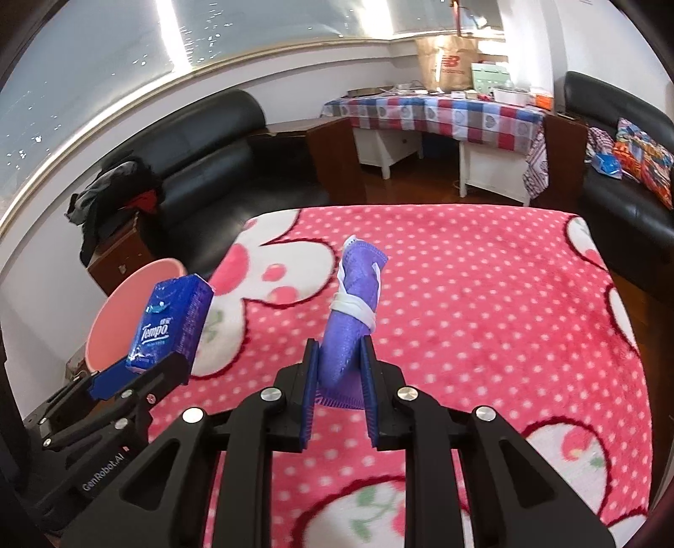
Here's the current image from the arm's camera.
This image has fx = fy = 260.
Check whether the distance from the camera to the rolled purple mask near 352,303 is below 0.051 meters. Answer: No
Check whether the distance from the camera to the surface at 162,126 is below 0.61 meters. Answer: No
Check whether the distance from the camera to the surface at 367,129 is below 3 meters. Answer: Yes
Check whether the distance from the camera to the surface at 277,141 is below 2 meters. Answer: Yes
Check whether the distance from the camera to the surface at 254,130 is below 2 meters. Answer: Yes
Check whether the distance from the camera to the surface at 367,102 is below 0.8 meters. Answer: No
